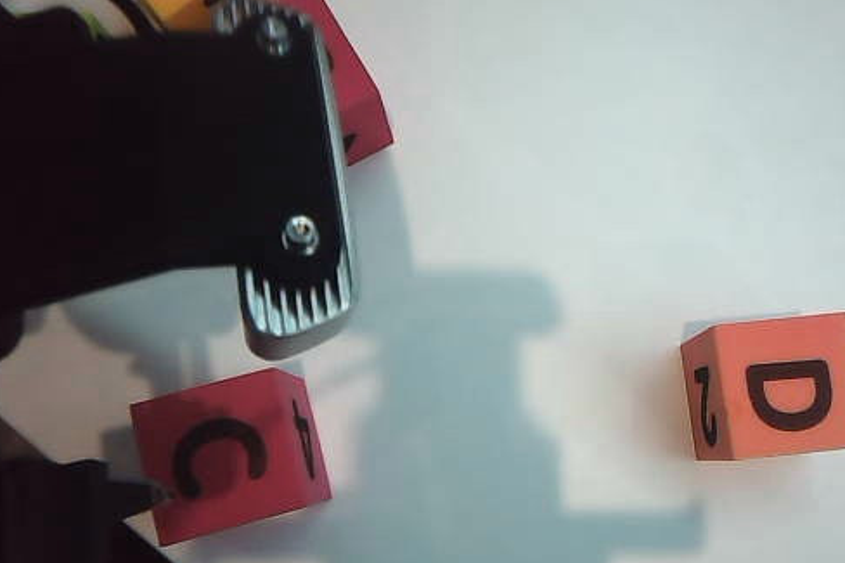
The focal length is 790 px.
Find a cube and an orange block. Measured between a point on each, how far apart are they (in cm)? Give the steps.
Cube: at (231, 446), depth ≈ 27.6 cm
Orange block: at (774, 385), depth ≈ 28.9 cm
Offset across the image ≈ 19.5 cm
Depth offset = 28.9 - 27.6 = 1.3 cm
Total distance = sqrt(offset across the image^2 + depth offset^2) = sqrt(19.5^2 + 1.3^2) = 19.5 cm
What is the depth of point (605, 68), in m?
0.359
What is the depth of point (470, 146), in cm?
35.0
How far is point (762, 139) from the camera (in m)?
0.358
